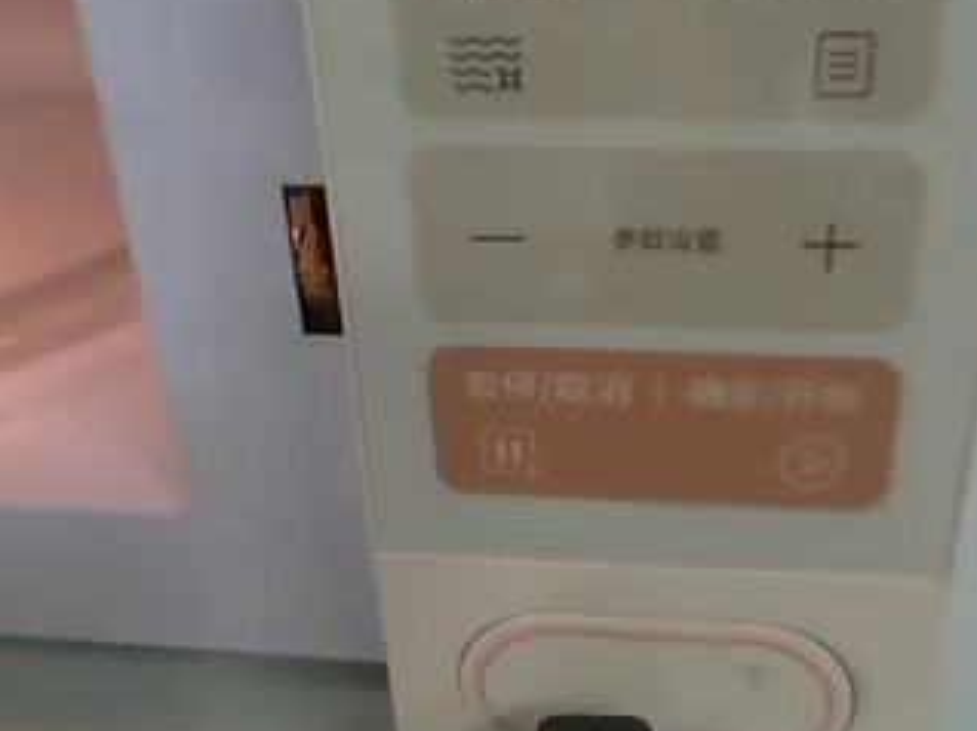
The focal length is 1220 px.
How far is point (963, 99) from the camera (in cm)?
12.9
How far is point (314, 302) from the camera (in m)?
0.167
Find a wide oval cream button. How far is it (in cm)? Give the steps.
Pixel: (729, 692)
Opposite edges: (461, 681), (854, 703)
Apparent span = √((854 − 461)² + (703 − 681)²) = 394 px
Physical span ≈ 5.8 cm
Distance = focal length × physical span / apparent span = 1220 × 5.8 / 394 = 18.0 cm
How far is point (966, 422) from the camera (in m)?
0.149
